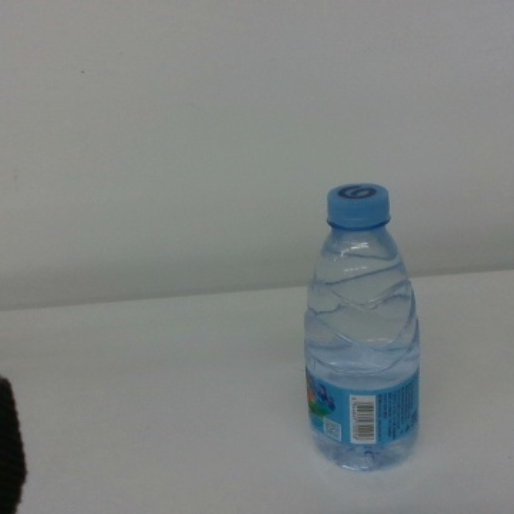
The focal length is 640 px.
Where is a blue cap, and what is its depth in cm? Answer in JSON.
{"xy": [356, 200], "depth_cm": 31.2}
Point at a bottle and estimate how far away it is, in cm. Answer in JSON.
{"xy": [361, 344], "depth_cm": 33.2}
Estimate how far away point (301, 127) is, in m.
0.595
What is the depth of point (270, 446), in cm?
40.5
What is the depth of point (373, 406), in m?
0.339
